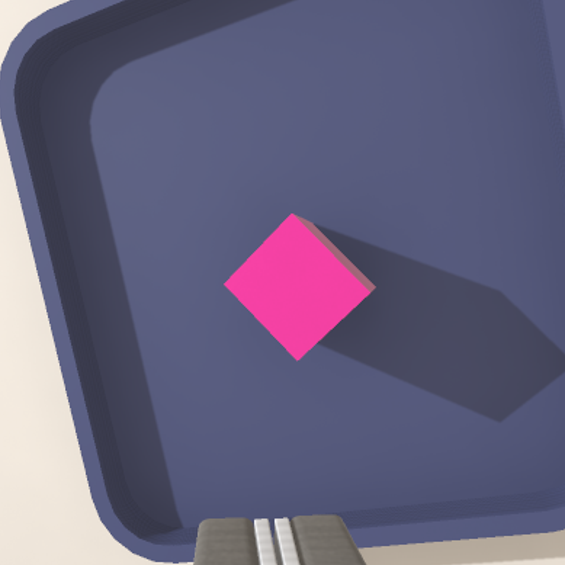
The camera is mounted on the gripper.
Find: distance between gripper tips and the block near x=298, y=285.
about 0.112 meters
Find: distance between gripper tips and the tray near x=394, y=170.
about 0.170 meters
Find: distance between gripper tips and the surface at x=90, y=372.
about 0.177 meters
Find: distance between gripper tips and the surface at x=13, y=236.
about 0.219 meters
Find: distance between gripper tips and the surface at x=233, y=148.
about 0.180 meters
